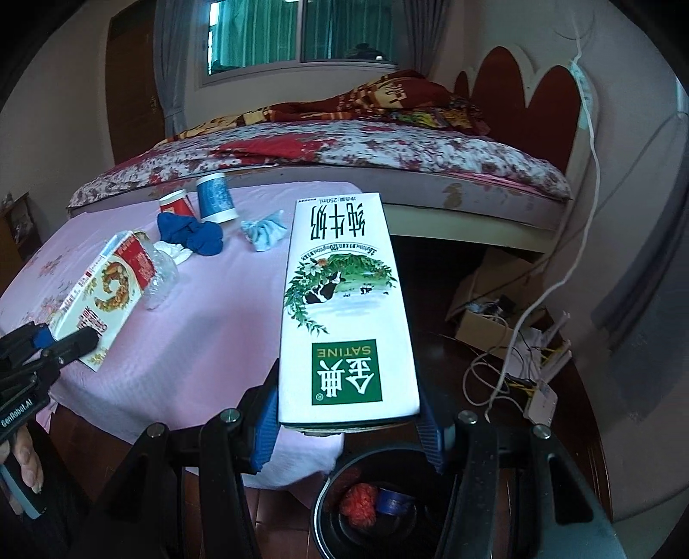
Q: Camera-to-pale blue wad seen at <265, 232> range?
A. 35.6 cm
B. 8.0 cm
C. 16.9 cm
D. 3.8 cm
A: A. 35.6 cm
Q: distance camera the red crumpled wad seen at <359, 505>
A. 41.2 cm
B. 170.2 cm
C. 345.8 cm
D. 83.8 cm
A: A. 41.2 cm
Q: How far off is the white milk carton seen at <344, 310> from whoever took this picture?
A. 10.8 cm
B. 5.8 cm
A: A. 10.8 cm
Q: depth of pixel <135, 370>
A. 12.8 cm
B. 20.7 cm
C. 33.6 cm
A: B. 20.7 cm
